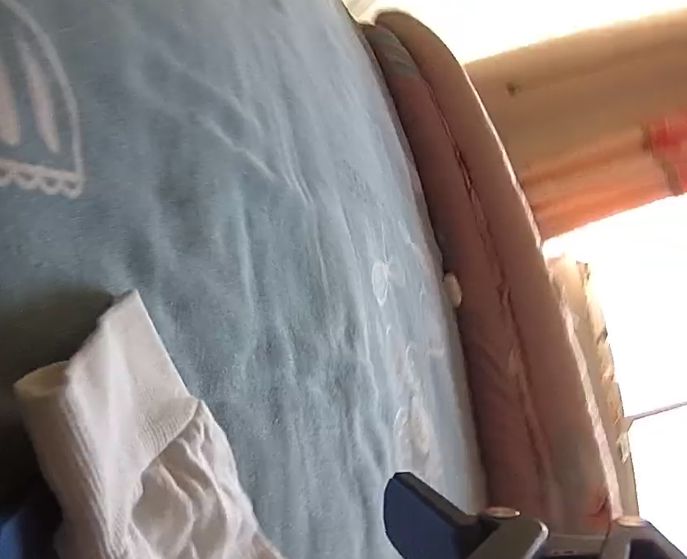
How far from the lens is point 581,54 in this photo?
2241mm

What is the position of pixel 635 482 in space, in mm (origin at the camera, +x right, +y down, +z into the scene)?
(1264, 798, 2263)

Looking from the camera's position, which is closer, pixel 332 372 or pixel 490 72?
pixel 332 372

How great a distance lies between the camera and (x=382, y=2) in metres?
1.762

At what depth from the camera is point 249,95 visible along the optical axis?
0.341m

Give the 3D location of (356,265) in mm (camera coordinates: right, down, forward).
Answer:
(10, -10, 445)

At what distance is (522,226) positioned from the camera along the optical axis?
1.051m

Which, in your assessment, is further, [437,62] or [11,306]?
[437,62]

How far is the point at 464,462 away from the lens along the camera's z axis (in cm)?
71.1

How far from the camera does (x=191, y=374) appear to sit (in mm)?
209

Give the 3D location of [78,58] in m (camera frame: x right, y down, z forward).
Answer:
(-0.090, -0.081, 0.193)

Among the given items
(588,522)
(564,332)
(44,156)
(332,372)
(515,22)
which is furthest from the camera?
(515,22)

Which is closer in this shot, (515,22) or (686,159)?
(515,22)

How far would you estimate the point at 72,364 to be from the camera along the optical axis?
0.410 ft

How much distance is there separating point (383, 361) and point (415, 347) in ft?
0.435

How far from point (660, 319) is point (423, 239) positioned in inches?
81.66

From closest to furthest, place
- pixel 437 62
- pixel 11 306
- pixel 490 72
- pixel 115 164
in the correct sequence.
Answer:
pixel 11 306 → pixel 115 164 → pixel 437 62 → pixel 490 72

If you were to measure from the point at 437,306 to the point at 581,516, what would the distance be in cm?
42.8

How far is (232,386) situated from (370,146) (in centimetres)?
46.2

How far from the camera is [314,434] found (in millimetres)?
297

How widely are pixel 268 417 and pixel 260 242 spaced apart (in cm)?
8.8

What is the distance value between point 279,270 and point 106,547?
0.688 ft

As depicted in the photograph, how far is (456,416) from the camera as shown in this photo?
709 mm
